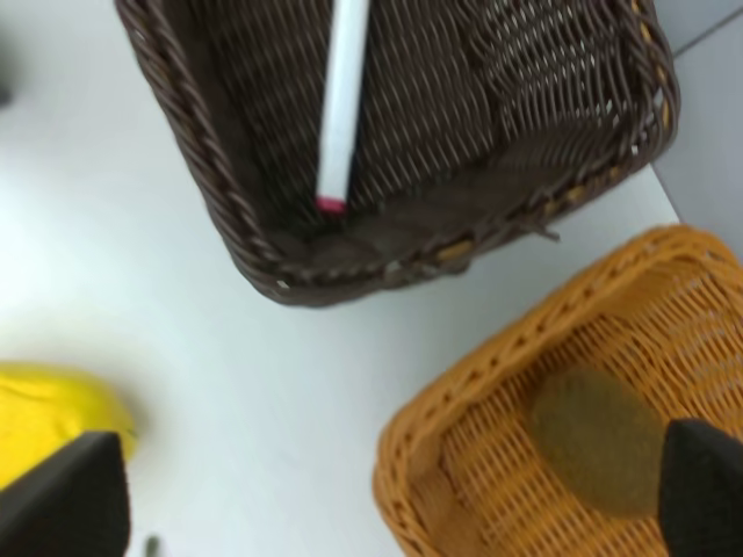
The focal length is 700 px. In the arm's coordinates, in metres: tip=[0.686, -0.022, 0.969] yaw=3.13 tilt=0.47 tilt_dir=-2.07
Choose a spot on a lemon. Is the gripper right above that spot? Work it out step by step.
Lemon: at (50, 403)
Going straight down, the gripper lands at: (272, 357)
Offset right in the image ≈ -0.090 m
Offset up in the image ≈ -0.010 m
Image right, in the arm's axes = (cos(yaw), sin(yaw)) = (cos(3.13), sin(3.13)) = (-1.000, 0.012)
Image up, in the arm's axes = (-sin(yaw), cos(yaw)) = (-0.012, -1.000)
Move = offset right × image right + offset up × image up = -0.090 × (-1.000, 0.012) + (-0.010) × (-0.012, -1.000) = (0.090, 0.009) m
New position = tip + move = (0.686, -0.022) + (0.090, 0.009) = (0.776, -0.013) m
Distance to move = √(0.090² + 0.009²) = 0.090 m
Lined up (within 0.02 m)? 0.090 ≥ 0.02, so no
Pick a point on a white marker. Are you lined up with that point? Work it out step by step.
White marker: at (346, 57)
Going straight down, the gripper lands at: (272, 357)
Offset right in the image ≈ 0.034 m
Offset up in the image ≈ 0.143 m
Image right, in the arm's axes = (cos(yaw), sin(yaw)) = (cos(3.13), sin(3.13)) = (-1.000, 0.012)
Image up, in the arm's axes = (-sin(yaw), cos(yaw)) = (-0.012, -1.000)
Move = offset right × image right + offset up × image up = 0.034 × (-1.000, 0.012) + 0.143 × (-0.012, -1.000) = (-0.036, -0.143) m
New position = tip + move = (0.686, -0.022) + (-0.036, -0.143) = (0.650, -0.165) m
Distance to move = √((-0.036)² + (-0.143)²) = 0.147 m
Lined up (within 0.02 m)? 0.147 ≥ 0.02, so no
